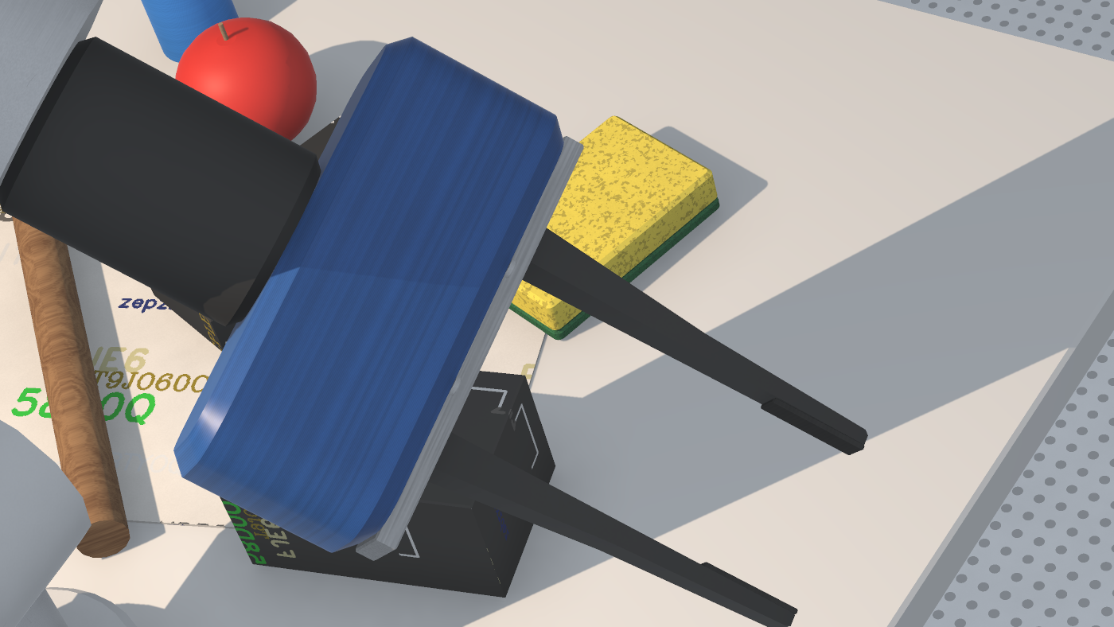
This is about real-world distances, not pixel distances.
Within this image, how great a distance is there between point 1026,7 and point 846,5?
118.0 cm

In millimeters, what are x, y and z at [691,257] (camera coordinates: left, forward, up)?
(-64, 1223, 27)

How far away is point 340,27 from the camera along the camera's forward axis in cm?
139.9

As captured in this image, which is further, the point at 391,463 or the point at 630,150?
the point at 630,150

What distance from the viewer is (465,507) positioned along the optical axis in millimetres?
1060

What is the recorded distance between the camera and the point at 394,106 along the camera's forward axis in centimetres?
63.5

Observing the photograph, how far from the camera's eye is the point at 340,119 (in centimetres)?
66.9

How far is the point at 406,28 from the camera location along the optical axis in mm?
1386

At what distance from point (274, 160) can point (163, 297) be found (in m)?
0.656

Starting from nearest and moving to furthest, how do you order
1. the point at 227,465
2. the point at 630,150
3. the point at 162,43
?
the point at 227,465 → the point at 630,150 → the point at 162,43

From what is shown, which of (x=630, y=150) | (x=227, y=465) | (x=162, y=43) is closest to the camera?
(x=227, y=465)

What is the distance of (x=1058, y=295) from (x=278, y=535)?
36.8cm

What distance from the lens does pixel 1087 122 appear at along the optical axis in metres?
1.228

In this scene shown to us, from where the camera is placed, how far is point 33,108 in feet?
1.962

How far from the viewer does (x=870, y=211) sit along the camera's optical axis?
1.218m

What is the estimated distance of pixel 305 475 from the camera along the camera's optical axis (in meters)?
0.610

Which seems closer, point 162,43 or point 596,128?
point 596,128

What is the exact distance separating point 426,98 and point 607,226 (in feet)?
1.890

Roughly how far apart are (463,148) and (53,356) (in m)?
0.638

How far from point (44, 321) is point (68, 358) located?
3.2 cm

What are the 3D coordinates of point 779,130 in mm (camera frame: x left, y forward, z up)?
(-111, 1269, 91)

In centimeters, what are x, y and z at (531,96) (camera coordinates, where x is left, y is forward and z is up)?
(1.3, 132.6, 11.3)
